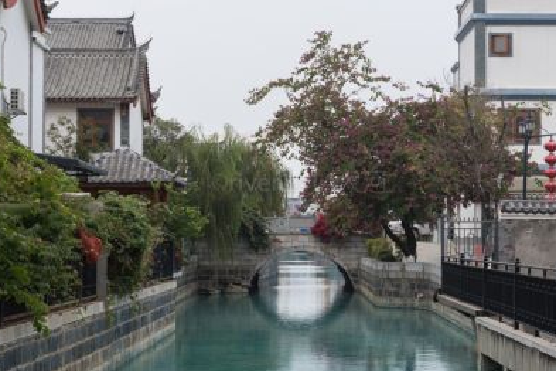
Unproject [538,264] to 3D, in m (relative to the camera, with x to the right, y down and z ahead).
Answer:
(5.10, 1.54, 22.39)

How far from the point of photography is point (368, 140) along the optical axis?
113 ft

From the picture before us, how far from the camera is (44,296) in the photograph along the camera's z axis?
1464 centimetres

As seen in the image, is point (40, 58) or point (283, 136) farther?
point (283, 136)

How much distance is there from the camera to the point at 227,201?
3983cm

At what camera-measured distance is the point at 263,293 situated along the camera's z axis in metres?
44.7

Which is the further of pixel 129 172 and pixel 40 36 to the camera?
pixel 129 172

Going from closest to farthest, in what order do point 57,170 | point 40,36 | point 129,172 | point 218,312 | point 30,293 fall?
1. point 30,293
2. point 57,170
3. point 40,36
4. point 129,172
5. point 218,312

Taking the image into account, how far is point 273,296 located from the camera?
142 feet

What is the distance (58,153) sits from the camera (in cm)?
2986

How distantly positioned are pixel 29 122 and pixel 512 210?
9.81 m

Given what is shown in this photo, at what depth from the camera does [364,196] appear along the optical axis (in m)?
34.6

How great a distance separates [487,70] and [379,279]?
10915 mm

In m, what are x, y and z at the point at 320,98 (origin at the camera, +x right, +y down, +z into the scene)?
(1.31, -2.69, 35.43)

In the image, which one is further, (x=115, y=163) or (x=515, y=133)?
(x=515, y=133)

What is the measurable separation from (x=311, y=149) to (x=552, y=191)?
12.7 meters

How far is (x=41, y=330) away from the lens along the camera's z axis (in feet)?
38.2

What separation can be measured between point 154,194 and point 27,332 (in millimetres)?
15257

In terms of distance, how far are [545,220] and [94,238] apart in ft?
31.0

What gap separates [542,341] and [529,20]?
31.2m

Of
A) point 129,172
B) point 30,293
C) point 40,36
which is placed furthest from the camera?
point 129,172

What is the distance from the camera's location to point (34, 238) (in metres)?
12.0

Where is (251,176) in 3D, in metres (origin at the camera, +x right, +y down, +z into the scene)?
(-0.99, -0.34, 42.15)
